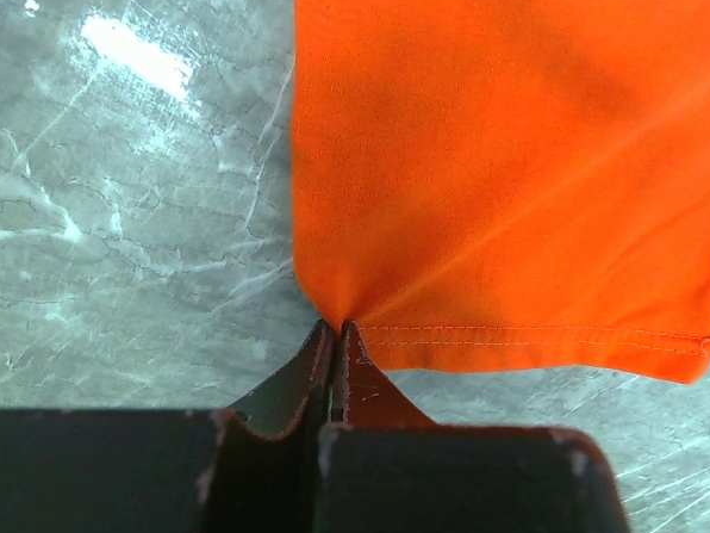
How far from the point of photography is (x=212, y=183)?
12.2 cm

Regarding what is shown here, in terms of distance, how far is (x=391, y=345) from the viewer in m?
0.156

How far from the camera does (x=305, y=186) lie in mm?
124

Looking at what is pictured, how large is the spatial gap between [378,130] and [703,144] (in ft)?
0.303

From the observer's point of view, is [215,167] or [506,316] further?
[506,316]

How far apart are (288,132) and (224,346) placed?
73mm

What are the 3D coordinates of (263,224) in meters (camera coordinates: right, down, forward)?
(-0.025, -0.011, 0.130)

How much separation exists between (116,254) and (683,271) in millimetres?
180

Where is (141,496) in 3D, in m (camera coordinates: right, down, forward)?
(-0.014, 0.015, 0.030)

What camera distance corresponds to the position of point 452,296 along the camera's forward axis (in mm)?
150

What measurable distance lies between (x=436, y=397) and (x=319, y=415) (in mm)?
107

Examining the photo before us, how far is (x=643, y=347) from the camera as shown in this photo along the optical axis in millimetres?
171

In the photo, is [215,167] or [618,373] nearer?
[215,167]

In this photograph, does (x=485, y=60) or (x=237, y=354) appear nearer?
(x=485, y=60)

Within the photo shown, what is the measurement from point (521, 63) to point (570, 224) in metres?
0.051

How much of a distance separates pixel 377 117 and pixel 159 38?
52 mm

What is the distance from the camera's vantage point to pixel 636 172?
0.133m

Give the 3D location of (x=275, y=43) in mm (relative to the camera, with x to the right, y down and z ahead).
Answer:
(-18, -50, 106)

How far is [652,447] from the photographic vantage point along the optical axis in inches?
8.51

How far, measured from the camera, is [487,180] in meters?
0.127

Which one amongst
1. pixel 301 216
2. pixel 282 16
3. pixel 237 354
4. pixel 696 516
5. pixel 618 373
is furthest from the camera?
pixel 696 516

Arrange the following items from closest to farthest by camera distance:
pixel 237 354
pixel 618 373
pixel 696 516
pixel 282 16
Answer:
pixel 282 16 < pixel 237 354 < pixel 618 373 < pixel 696 516

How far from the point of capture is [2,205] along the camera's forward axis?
11.8 centimetres
